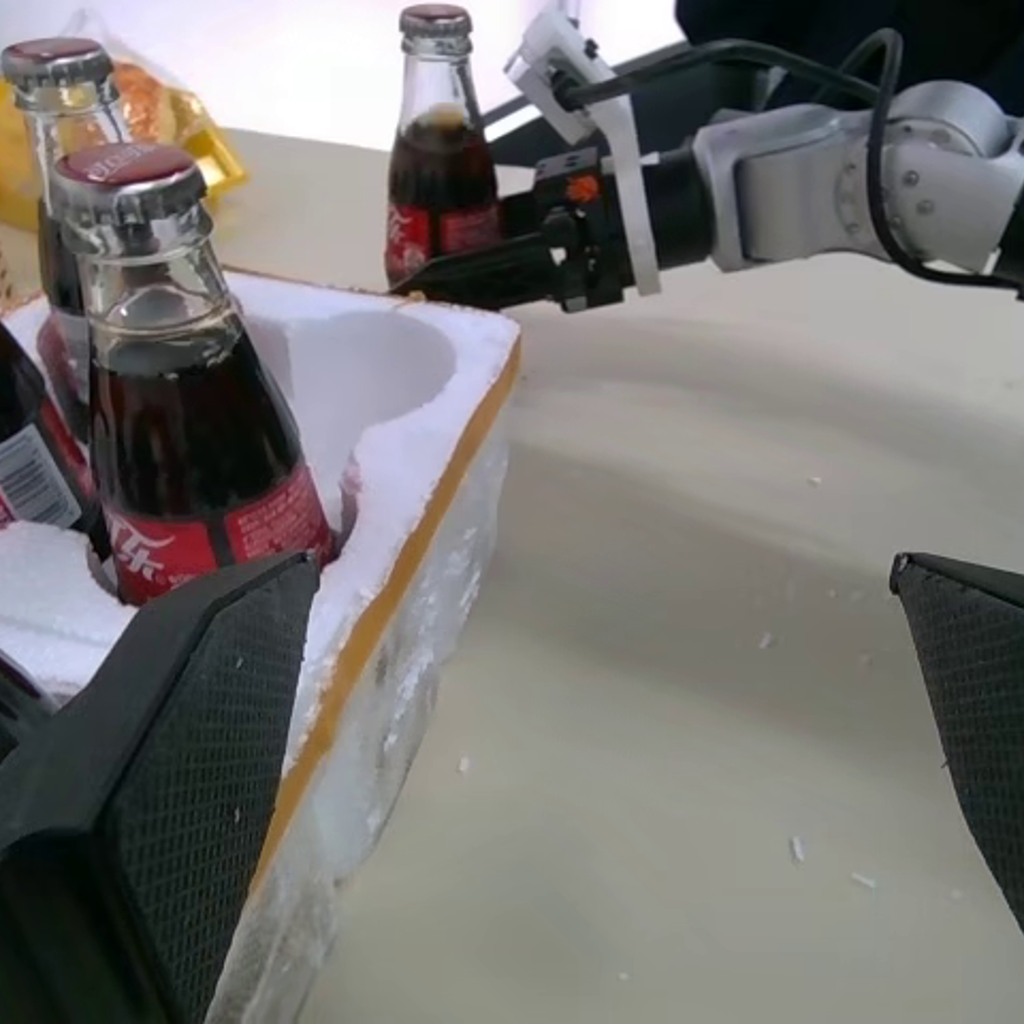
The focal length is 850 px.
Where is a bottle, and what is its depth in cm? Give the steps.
Pixel: (442, 182)
Edge pixels: (395, 145), (487, 145)
Size in the image = 487 - 395 = 92 px
Physical size ≈ 3.9 cm
Depth = focal length * physical size / size in the image = 850 * 3.9 / 92 = 36.0 cm
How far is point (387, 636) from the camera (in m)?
0.215
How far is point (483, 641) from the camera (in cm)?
31.0
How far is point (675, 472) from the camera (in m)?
0.390
